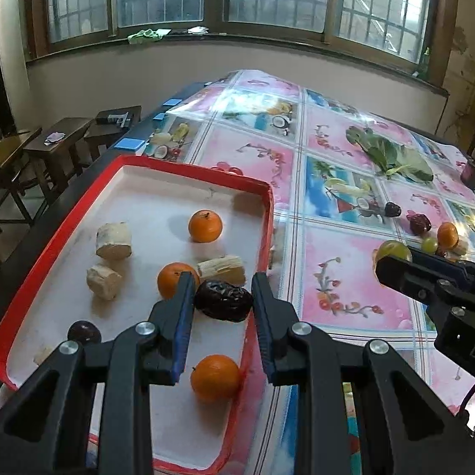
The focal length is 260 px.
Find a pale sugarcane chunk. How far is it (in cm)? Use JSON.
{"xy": [227, 268], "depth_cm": 21.6}
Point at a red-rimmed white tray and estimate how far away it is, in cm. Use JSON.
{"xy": [152, 194], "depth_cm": 31.2}
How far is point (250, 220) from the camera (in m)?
0.294
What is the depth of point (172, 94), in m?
1.335
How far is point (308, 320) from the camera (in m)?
0.211
